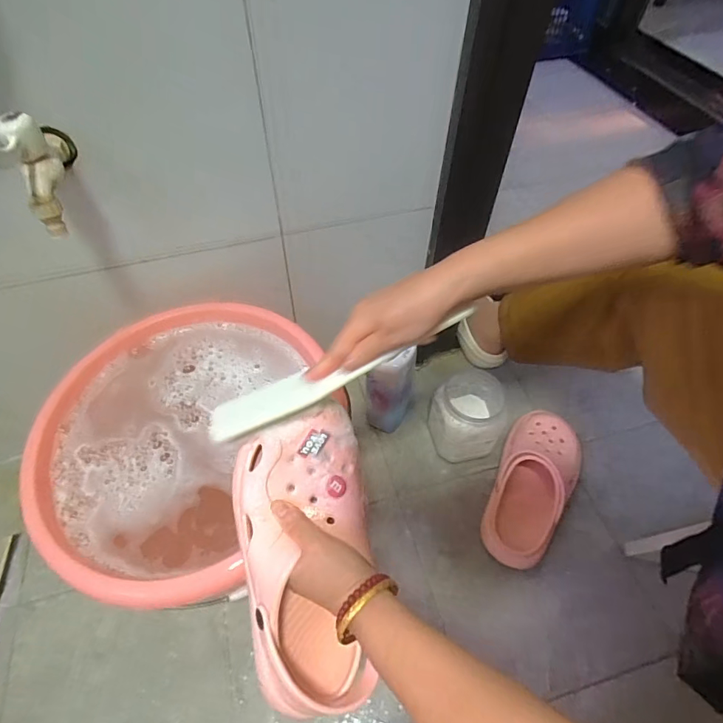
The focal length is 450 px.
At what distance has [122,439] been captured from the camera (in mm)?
519

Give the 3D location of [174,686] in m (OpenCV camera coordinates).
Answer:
(-0.260, 0.447, 0.646)

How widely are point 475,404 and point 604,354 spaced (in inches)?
9.10

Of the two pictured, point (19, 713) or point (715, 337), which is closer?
point (715, 337)

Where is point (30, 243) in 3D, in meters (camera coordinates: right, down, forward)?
(-0.381, -0.136, 0.492)

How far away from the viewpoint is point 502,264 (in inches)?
13.83

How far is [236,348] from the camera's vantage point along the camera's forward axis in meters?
0.59

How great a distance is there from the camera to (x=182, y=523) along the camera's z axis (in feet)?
1.54

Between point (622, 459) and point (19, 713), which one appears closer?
point (19, 713)

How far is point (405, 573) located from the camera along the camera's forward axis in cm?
71.7

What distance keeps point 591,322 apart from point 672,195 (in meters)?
0.40

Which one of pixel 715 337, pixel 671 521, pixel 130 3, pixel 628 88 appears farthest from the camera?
pixel 628 88

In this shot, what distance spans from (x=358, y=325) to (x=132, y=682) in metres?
0.63

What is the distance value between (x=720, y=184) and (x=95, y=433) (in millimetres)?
621

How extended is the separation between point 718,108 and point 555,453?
5.430ft

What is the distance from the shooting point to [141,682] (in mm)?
645

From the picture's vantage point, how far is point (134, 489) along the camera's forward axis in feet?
1.60

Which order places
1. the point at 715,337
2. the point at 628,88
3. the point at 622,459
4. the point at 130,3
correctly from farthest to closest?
the point at 628,88 → the point at 622,459 → the point at 715,337 → the point at 130,3

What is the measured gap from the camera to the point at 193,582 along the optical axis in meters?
0.41

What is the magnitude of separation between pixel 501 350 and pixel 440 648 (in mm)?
663

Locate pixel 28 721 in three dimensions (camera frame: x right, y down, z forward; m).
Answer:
(-0.449, 0.482, 0.621)

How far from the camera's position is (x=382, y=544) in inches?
29.16

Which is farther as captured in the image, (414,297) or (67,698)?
(67,698)
